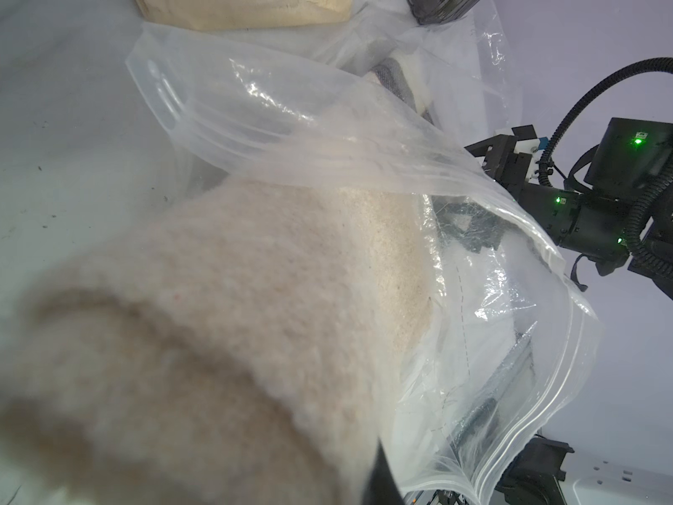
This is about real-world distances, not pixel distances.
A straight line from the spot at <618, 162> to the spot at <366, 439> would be 33.4 cm long.
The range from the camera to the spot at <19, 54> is 17.5 cm.
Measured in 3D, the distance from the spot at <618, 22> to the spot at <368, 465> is 68.6 cm.
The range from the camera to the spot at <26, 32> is 17.7 cm.
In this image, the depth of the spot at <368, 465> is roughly 6.5 cm.
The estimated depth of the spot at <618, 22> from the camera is 42.5 cm.
